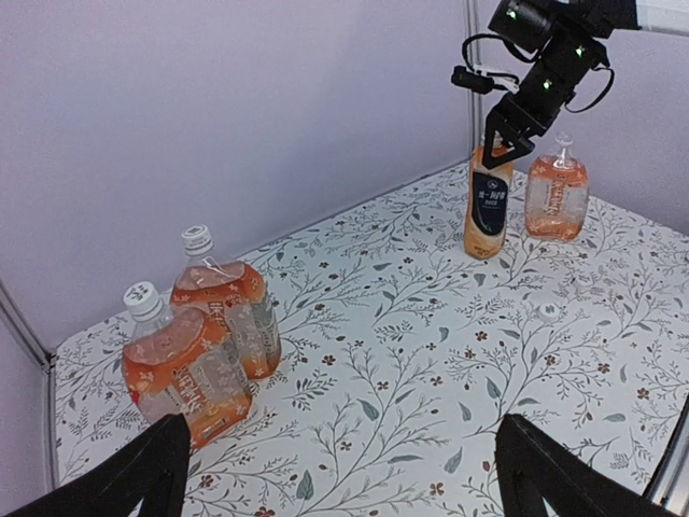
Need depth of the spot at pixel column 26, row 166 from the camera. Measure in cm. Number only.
41.5
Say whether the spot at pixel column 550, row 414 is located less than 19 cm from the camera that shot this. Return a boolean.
False
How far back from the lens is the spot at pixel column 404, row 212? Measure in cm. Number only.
74.7
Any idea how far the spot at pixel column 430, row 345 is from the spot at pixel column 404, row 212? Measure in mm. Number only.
363
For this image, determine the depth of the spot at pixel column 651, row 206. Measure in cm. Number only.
63.5
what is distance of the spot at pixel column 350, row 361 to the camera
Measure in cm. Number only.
44.2
